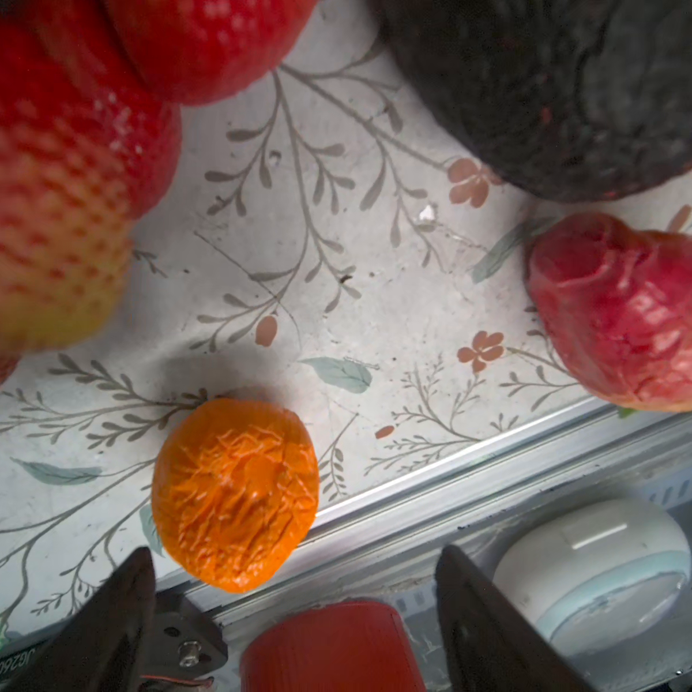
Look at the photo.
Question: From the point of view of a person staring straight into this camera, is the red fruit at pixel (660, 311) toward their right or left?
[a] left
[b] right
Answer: [a]

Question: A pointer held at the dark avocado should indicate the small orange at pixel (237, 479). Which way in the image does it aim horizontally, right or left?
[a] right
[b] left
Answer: [b]

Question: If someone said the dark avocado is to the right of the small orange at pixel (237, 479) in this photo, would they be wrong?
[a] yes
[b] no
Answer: [b]

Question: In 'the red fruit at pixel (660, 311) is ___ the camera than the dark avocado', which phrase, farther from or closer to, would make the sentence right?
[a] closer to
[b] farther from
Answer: [b]

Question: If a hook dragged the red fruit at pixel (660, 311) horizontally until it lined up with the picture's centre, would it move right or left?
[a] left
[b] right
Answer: [a]

